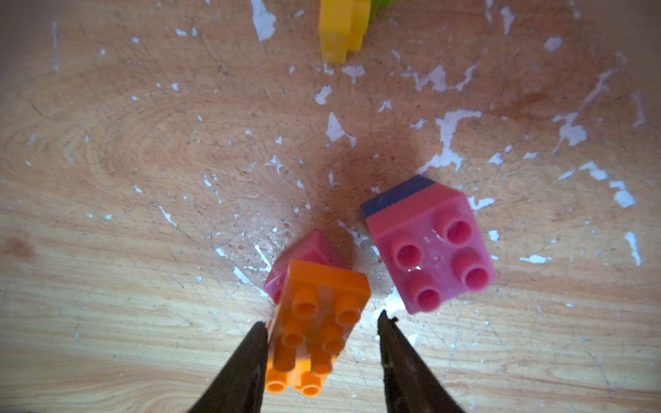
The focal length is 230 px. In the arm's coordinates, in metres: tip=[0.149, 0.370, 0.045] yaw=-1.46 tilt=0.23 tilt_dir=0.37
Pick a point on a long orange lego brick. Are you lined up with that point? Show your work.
Long orange lego brick: at (314, 322)
Going straight down, the gripper lands at: (325, 334)
Error right in the image ≈ -0.004 m
Error up in the image ≈ 0.011 m
Image right, in the arm's axes = (cos(yaw), sin(yaw)) = (cos(-1.46), sin(-1.46)) = (0.111, -0.994)
Image up, in the arm's axes = (-sin(yaw), cos(yaw)) = (0.994, 0.111)
Move = error right × image right + error up × image up = -0.004 × (0.111, -0.994) + 0.011 × (0.994, 0.111) = (0.010, 0.005) m
Goal = tip + move = (0.149, 0.370) + (0.010, 0.005) = (0.159, 0.375) m
Distance to move = √(0.010² + 0.005²) = 0.011 m
Lined up (within 0.02 m)? 0.011 < 0.02, so yes
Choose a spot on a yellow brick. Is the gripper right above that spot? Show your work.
Yellow brick: at (341, 31)
Going straight down, the gripper lands at: (325, 334)
Error right in the image ≈ 0.004 m
Error up in the image ≈ 0.101 m
Image right, in the arm's axes = (cos(yaw), sin(yaw)) = (cos(-1.46), sin(-1.46)) = (0.111, -0.994)
Image up, in the arm's axes = (-sin(yaw), cos(yaw)) = (0.994, 0.111)
Move = error right × image right + error up × image up = 0.004 × (0.111, -0.994) + 0.101 × (0.994, 0.111) = (0.101, 0.007) m
Goal = tip + move = (0.149, 0.370) + (0.101, 0.007) = (0.250, 0.377) m
Distance to move = √(0.101² + 0.007²) = 0.101 m
Lined up (within 0.02 m)? 0.101 ≥ 0.02, so no
